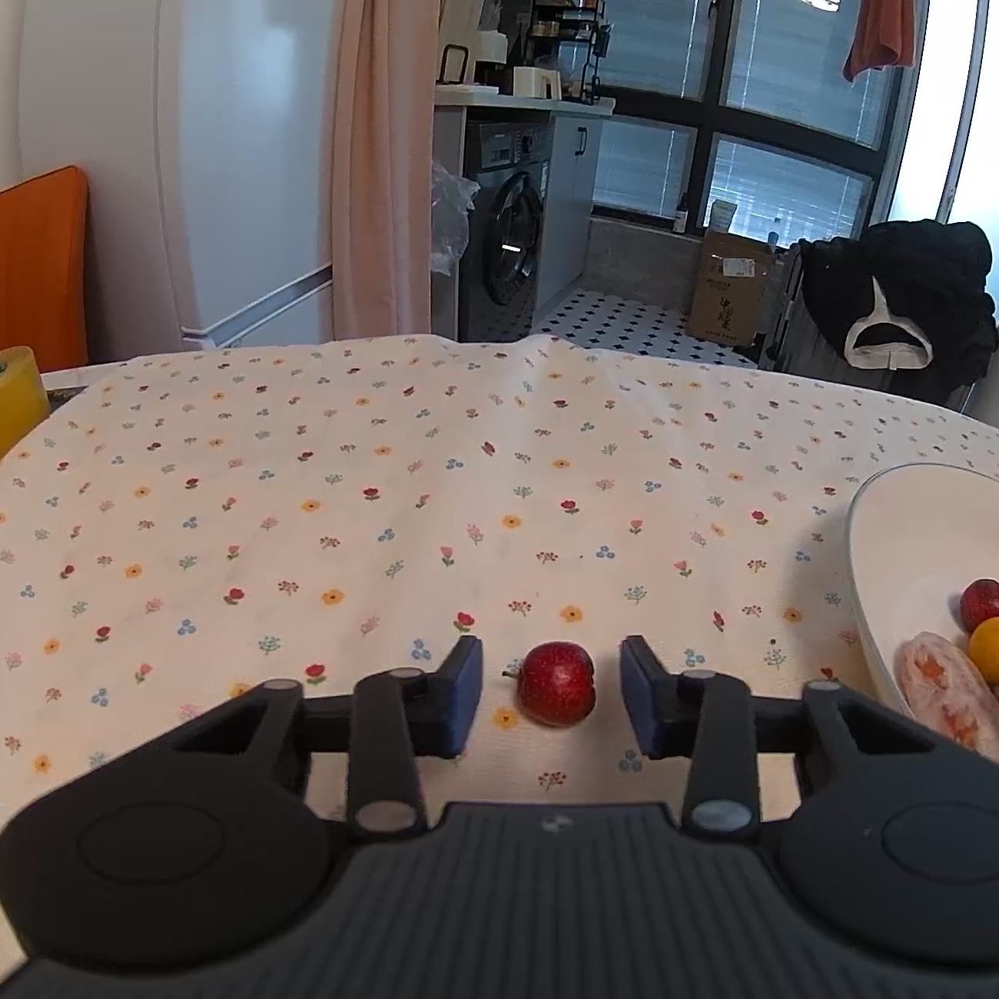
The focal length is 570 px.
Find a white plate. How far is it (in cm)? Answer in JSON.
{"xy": [914, 523], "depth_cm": 21.2}
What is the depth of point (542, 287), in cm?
209.7
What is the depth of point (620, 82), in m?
2.055
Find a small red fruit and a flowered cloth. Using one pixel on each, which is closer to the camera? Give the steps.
Small red fruit: pixel (557, 685), depth ≈ 15.2 cm
Flowered cloth: pixel (407, 477), depth ≈ 23.9 cm
Depths: 15.2 < 23.9
Answer: small red fruit
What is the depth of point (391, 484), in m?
0.236
